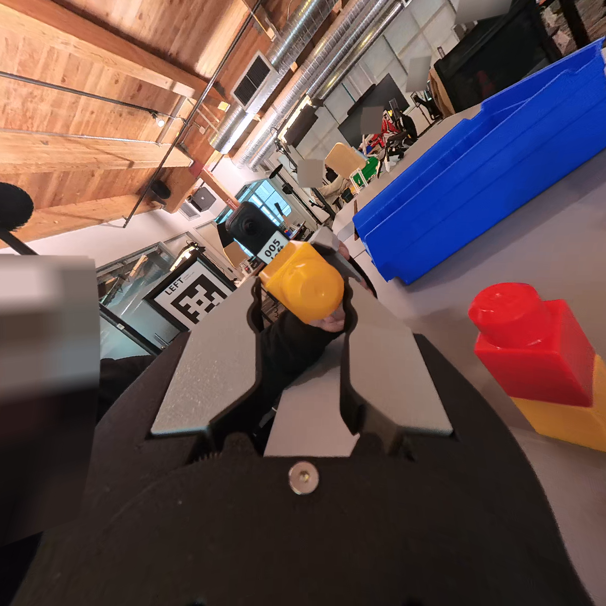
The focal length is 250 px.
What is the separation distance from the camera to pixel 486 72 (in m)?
1.401

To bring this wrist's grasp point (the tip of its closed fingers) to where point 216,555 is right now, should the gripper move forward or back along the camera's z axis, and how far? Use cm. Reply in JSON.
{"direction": "back", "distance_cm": 11.2}

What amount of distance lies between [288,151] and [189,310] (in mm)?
1292

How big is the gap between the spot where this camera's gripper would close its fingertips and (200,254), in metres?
0.875

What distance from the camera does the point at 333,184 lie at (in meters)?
2.862

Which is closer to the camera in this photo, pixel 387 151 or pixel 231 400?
pixel 231 400

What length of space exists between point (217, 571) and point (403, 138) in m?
2.178

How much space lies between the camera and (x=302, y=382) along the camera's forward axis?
1.326 feet

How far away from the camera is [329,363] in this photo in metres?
0.382

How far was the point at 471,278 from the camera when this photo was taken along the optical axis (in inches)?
11.31

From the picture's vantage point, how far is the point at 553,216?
26.6 cm

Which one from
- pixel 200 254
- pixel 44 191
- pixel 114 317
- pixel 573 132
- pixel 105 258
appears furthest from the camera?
pixel 105 258

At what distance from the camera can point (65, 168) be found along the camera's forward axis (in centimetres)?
291.3

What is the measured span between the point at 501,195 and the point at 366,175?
7.148 feet

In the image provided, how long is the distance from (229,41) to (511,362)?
532.4 cm

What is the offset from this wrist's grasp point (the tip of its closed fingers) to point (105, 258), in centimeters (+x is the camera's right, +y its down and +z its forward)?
(-305.5, -68.2, 378.2)

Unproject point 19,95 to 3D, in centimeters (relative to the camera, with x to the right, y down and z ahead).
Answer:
(-262.0, -191.8, 234.6)

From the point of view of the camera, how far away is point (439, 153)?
46.3 cm

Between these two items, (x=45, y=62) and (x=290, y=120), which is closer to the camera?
(x=290, y=120)

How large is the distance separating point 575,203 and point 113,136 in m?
4.907

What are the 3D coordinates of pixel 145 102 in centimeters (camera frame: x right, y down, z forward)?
(-212.6, -272.0, 344.2)

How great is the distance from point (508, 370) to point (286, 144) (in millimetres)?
1803

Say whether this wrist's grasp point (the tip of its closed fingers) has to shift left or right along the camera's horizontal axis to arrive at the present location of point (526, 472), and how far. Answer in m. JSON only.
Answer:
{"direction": "right", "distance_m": 0.048}

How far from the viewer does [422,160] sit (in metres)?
0.472

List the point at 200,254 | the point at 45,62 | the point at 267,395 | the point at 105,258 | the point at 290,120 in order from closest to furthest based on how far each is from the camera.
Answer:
the point at 267,395 → the point at 200,254 → the point at 290,120 → the point at 45,62 → the point at 105,258

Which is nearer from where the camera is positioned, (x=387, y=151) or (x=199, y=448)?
(x=199, y=448)

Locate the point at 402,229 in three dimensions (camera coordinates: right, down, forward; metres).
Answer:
(0.129, -0.095, 0.330)
